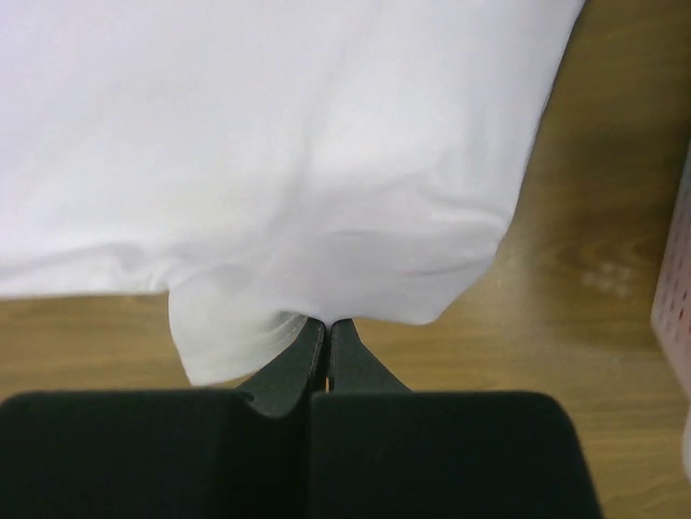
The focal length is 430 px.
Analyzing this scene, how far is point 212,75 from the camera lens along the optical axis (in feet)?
0.768

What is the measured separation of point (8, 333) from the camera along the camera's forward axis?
0.299 m

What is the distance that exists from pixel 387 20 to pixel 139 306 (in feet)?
0.756

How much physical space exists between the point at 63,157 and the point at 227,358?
159 mm

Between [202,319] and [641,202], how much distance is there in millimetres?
254

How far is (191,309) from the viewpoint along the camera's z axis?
0.248 metres

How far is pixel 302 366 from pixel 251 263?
16.4 cm

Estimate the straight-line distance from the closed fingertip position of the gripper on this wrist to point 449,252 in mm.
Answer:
110

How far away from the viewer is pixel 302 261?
24.1 cm

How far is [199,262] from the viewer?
0.259 m

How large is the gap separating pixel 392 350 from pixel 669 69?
21.2cm

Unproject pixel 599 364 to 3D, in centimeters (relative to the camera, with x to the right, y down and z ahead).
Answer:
(15.2, 6.2, 25.3)

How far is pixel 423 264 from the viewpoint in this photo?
0.237 metres

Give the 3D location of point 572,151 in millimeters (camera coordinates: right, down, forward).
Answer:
(121, -59, 227)

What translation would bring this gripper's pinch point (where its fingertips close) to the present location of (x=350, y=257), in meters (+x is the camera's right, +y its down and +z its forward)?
(0.007, -0.022, 0.090)

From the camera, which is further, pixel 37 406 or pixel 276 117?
pixel 276 117

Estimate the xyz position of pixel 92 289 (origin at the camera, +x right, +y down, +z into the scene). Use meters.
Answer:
(-0.170, 0.018, 0.278)

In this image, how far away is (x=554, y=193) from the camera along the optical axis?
0.233m

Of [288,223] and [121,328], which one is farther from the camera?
[121,328]

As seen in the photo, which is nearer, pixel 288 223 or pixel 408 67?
pixel 408 67

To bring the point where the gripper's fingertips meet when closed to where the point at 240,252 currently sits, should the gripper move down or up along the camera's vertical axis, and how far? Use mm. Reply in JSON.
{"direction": "up", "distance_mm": 25}

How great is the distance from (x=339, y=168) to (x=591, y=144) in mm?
136

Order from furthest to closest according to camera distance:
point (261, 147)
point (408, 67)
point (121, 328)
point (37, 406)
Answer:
1. point (121, 328)
2. point (261, 147)
3. point (408, 67)
4. point (37, 406)

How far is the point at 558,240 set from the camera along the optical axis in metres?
0.239

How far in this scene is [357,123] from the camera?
229mm

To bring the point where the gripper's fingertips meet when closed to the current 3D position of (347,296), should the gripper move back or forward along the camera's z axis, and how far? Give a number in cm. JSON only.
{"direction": "forward", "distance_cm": 8.7}

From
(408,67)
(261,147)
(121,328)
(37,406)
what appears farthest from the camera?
(121,328)
